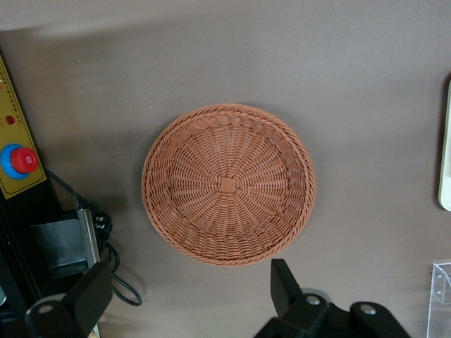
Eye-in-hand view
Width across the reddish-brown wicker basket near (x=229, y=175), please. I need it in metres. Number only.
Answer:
0.285
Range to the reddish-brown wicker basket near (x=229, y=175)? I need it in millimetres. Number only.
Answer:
493
